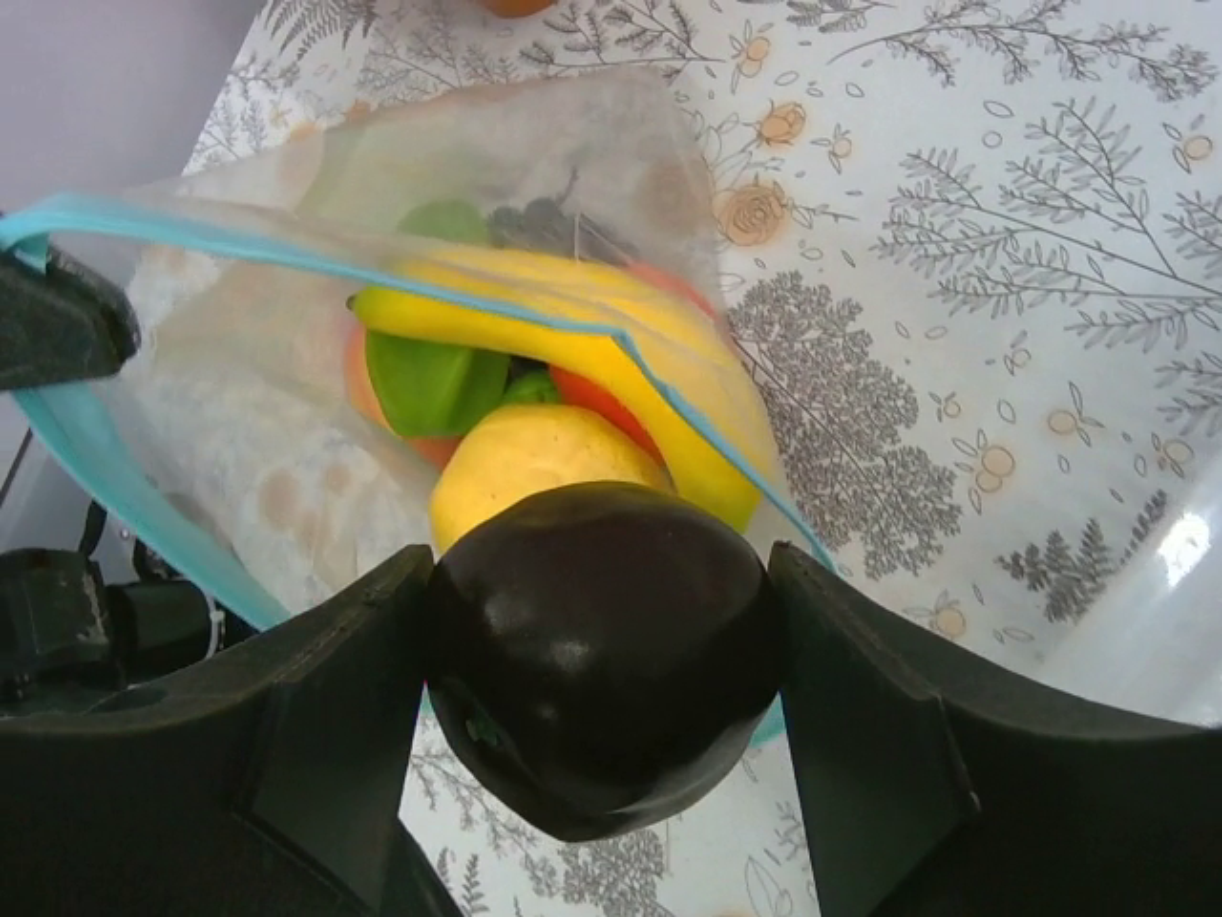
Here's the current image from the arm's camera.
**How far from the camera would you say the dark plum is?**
The dark plum has a depth from the camera of 11.0cm.

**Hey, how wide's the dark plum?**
For the dark plum, the width is 5.9cm.

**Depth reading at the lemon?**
In camera coordinates, the lemon has a depth of 22.1cm.

